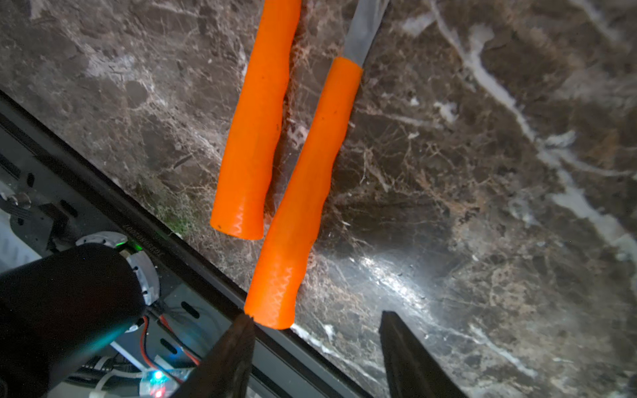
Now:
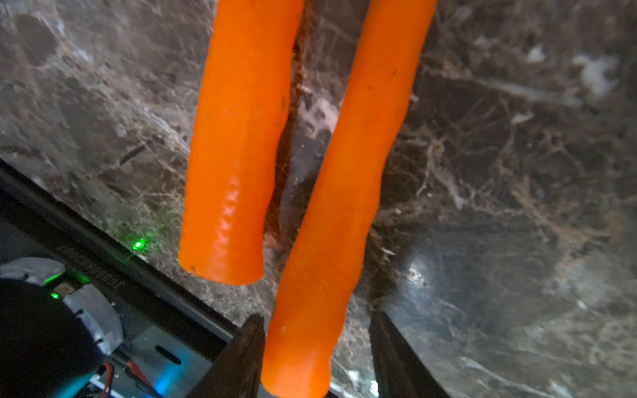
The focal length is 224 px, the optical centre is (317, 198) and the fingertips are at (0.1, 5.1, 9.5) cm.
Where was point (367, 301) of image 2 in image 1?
[334, 262]
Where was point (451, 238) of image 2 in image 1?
[384, 212]
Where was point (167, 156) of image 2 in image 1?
[205, 162]
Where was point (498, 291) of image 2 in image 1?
[419, 249]
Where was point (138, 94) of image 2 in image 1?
[192, 124]
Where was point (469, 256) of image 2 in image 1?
[397, 224]
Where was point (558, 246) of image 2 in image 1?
[450, 215]
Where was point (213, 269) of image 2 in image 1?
[232, 226]
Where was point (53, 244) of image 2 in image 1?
[120, 223]
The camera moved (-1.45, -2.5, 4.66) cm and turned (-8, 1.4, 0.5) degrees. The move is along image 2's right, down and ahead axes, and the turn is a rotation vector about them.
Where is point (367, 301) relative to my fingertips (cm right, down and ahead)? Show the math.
In image 1: (334, 262)
Lens distortion: small
Corrected for the turn = (334, 262) rotated by (8, -1.4, -0.5) degrees = (328, 229)
Parallax in y = 229 - 301 = -72 px
Pixels from centre = 229 - 198 = 31 px
Depth = (focal length * move down - pixels from centre * move ahead) / parallax = (224 * (-2.5) - 31 * 4.66) / (-72) = (-560 - 144.46) / (-72) = -704.46 / (-72) = 9.8 cm
Right of the camera ≈ 2.2 cm
Down from the camera ≈ 4.2 cm
From the fingertips = (right, down, depth) - fingertips = (2.2, 4.2, 9.8) - (0.1, 5.1, 9.5) = (2.1, -0.9, 0.3) cm
Between the fingers? maybe
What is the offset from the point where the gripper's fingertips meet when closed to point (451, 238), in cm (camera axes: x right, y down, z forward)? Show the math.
In image 1: (384, 212)
Lens distortion: small
Corrected for the turn = (384, 212) rotated by (8, -1.4, -0.5) degrees = (378, 180)
Parallax in x = 378 - 451 = -73 px
Pixels from centre = 378 - 317 = 61 px
Depth = (focal length * move right - pixels from centre * move ahead) / parallax = (224 * (-1.45) - 61 * 4.66) / (-73) = (-324.8 - 284.26) / (-73) = -609.06 / (-73) = 8.3 cm
Right of the camera = (x - centre x) * depth / focal length = (451 - 317) * 8.3 / 224 = 5.0 cm
Down from the camera = (y - centre y) * depth / focal length = (238 - 198) * 8.3 / 224 = 1.5 cm
From the fingertips = (right, down, depth) - fingertips = (5.0, 1.5, 8.3) - (0.1, 5.1, 9.5) = (4.9, -3.6, -1.2) cm
Between the fingers? no
